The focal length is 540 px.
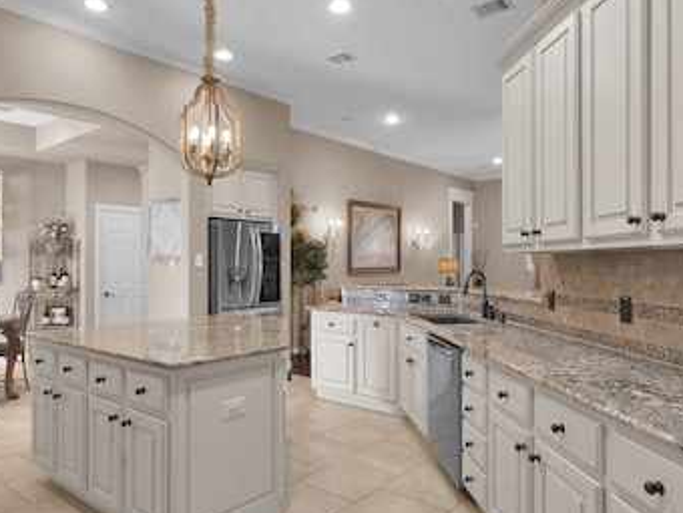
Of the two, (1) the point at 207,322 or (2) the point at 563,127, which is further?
(1) the point at 207,322

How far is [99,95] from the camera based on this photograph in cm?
431

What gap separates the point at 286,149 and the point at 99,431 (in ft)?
13.2

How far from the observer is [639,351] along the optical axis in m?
2.27

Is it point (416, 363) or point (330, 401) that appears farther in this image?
point (330, 401)

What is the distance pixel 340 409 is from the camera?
15.2 ft

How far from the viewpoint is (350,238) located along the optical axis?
309 inches

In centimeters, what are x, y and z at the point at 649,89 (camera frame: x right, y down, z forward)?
(105, -57, 185)

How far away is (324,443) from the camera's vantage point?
3756mm

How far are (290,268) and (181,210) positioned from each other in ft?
5.00

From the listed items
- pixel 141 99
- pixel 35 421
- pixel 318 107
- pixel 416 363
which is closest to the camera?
pixel 35 421

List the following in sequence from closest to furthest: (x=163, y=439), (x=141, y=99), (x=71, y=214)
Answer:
(x=163, y=439) < (x=141, y=99) < (x=71, y=214)

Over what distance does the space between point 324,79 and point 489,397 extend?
12.8ft

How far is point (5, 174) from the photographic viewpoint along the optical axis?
7100 millimetres

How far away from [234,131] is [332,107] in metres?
3.47

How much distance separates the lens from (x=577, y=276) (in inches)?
110

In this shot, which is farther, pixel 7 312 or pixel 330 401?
pixel 7 312

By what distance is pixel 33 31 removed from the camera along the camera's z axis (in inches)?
156

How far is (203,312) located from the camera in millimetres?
5179

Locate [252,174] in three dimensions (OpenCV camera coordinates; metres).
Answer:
(-0.93, -0.86, 5.65)

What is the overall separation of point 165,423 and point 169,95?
3.45 metres

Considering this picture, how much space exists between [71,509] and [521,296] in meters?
2.79

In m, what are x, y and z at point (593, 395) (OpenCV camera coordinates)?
(0.75, 0.41, 1.62)
